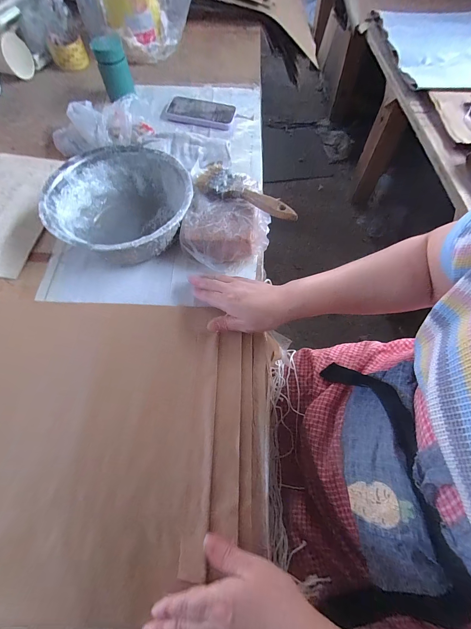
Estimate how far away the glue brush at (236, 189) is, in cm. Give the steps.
Edge pixels: (195, 179), (296, 213)
Actual size parallel to the image plane ≈ 16.3 cm
Apparent size = √((296 - 195)² + (213 - 179)²) = 107 px
Focal length ≈ 260 px
Depth = focal length × actual size / apparent size = 260 × 16.3 / 107 = 39.6 cm
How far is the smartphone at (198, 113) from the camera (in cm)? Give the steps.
Edge pixels: (165, 107), (233, 119)
Actual size parallel to the image plane ≈ 15.8 cm
Apparent size = √((233 - 165)² + (119 - 107)²) = 69 px
Depth = focal length × actual size / apparent size = 260 × 15.8 / 69 = 59.5 cm
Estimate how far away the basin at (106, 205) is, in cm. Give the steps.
Edge pixels: (38, 203), (191, 203)
Actual size parallel to the image plane ≈ 25.0 cm
Apparent size = 191 - 38 = 153 px
Depth = focal length × actual size / apparent size = 260 × 25.0 / 153 = 42.5 cm
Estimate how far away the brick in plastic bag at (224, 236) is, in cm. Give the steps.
Edge pixels: (179, 231), (268, 231)
Actual size parallel to the image plane ≈ 14.2 cm
Apparent size = 268 - 179 = 89 px
Depth = focal length × actual size / apparent size = 260 × 14.2 / 89 = 41.5 cm
